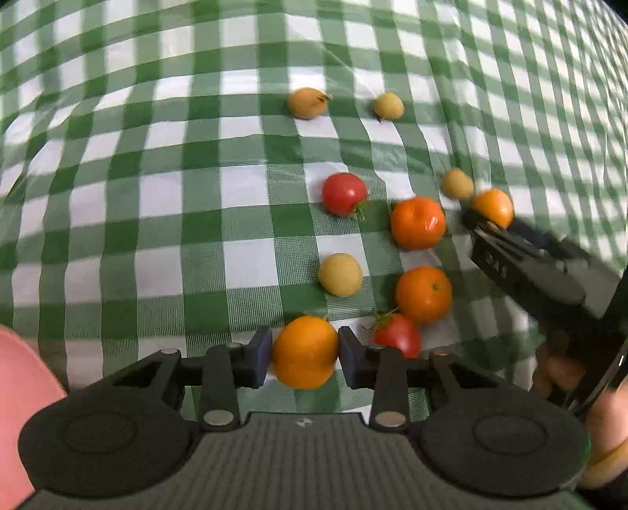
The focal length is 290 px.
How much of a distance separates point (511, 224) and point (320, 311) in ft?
0.588

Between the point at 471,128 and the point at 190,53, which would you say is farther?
the point at 471,128

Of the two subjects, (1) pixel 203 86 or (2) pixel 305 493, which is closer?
(2) pixel 305 493

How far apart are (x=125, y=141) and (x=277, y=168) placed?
5.05 inches

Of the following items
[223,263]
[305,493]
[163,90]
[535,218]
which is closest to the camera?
[305,493]

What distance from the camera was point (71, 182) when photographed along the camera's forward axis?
0.549 feet

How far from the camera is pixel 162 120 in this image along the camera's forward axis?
7.75 inches

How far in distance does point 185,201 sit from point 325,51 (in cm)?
18.6

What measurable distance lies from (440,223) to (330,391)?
0.128m

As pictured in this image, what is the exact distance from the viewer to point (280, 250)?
0.183m

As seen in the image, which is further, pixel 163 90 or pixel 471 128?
pixel 471 128

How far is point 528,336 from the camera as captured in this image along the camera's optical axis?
191 mm

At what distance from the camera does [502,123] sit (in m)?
0.246

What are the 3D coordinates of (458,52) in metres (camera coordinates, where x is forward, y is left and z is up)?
(0.229, -0.170, 0.233)

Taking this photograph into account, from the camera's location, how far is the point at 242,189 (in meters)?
0.192

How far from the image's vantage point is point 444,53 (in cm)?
23.1

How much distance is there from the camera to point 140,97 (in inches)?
7.79

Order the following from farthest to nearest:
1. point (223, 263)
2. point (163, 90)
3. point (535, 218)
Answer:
point (535, 218) → point (163, 90) → point (223, 263)

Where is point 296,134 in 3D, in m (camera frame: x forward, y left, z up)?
(0.211, 0.007, 0.099)

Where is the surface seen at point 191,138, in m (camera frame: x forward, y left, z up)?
(0.196, 0.088, 0.094)

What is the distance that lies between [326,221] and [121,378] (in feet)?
0.512

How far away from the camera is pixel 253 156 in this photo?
200mm

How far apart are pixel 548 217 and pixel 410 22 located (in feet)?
0.862
